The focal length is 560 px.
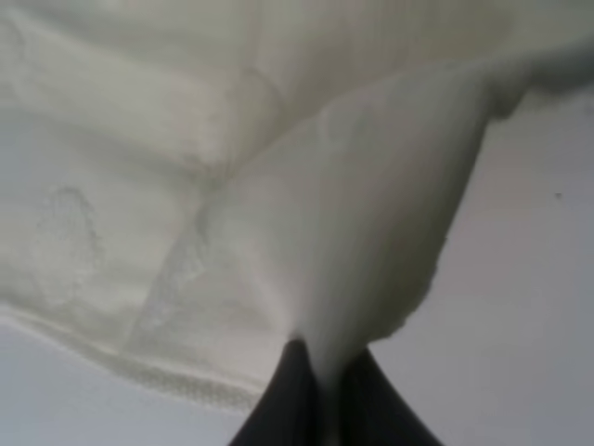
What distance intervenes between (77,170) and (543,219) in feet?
0.498

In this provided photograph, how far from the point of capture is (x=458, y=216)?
176mm

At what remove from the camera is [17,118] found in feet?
0.637

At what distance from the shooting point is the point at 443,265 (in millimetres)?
178

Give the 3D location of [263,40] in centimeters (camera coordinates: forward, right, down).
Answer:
(17.7, -1.0, -5.6)

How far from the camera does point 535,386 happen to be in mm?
181

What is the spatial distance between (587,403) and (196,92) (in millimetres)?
159

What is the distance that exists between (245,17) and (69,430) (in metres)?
0.157

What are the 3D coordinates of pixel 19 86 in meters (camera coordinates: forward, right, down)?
(0.192, -0.093, -0.045)

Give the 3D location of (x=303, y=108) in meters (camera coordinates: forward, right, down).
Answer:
(0.178, 0.002, -0.035)

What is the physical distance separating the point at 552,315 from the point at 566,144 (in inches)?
2.08

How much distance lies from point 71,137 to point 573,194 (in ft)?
0.532

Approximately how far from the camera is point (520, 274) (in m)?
0.177

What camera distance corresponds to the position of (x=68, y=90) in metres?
0.189

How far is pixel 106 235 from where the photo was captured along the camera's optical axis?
0.194m

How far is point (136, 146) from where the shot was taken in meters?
0.189

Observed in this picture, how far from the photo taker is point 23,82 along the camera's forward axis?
19.1 centimetres

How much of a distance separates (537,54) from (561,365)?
0.315ft
